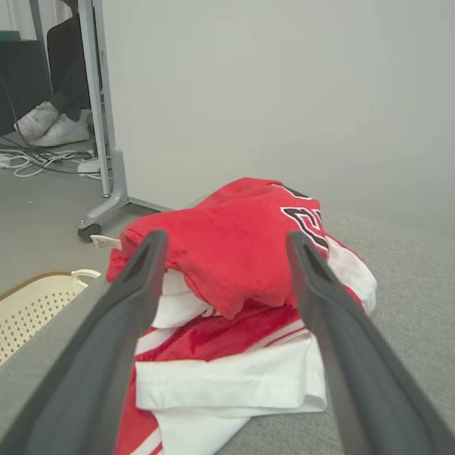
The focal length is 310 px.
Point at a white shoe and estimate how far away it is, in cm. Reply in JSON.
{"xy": [36, 121], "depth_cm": 144.8}
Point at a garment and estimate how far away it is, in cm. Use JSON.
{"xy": [225, 333], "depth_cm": 22.6}
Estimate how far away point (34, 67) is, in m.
1.640
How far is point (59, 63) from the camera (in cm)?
153.3
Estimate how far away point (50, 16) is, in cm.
208.6
